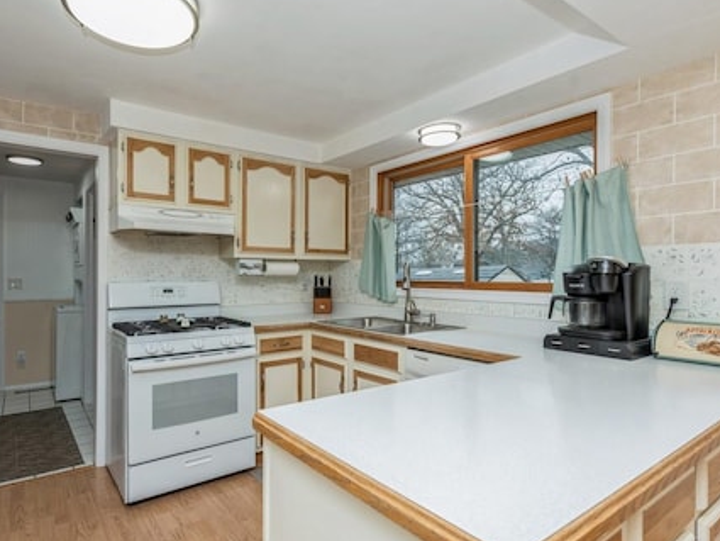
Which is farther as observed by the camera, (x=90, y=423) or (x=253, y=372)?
(x=90, y=423)

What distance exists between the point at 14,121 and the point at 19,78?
0.38 metres

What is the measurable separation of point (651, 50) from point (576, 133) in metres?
0.57

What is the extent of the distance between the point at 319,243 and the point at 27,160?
251cm

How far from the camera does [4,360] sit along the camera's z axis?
3.98 metres

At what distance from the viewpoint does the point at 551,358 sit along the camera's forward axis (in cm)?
184

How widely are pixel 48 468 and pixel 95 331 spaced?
87 cm

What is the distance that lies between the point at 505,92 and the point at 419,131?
1.85 feet

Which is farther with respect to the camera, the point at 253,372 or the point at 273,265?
the point at 273,265

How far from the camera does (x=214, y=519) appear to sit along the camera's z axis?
2.15 metres

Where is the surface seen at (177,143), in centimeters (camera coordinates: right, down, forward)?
(-118, -82, 269)

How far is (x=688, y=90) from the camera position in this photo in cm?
197

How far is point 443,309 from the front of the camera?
3021mm

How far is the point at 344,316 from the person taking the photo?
12.0ft

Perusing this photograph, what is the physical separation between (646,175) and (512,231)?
0.73 meters

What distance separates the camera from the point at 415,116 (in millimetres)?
2676

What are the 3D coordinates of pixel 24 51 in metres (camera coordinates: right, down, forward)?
(-1.54, -1.00, 1.82)

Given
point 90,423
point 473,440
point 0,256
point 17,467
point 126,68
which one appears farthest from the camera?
point 0,256

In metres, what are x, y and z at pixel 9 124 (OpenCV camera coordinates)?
(-2.05, -0.85, 2.32)

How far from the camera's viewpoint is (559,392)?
1.32 m

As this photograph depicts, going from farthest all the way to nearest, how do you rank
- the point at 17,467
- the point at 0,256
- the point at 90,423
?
the point at 0,256
the point at 90,423
the point at 17,467

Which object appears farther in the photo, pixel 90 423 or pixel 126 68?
pixel 90 423

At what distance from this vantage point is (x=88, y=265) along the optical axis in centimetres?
315
